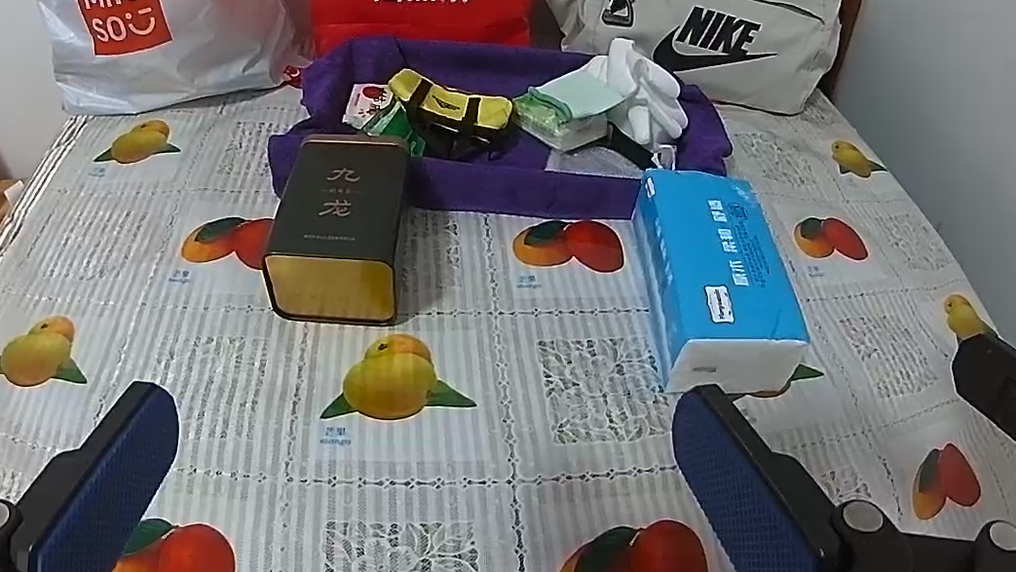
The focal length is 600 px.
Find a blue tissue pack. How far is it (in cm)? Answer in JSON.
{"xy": [718, 277], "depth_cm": 33.1}
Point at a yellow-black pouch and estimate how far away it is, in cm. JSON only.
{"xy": [450, 106], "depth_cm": 51.4}
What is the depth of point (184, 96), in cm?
54.1
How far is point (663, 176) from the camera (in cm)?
40.6
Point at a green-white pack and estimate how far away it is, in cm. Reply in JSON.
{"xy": [567, 116], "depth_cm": 46.6}
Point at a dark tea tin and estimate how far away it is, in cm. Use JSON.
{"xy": [338, 228], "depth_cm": 35.1}
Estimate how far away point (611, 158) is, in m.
0.499
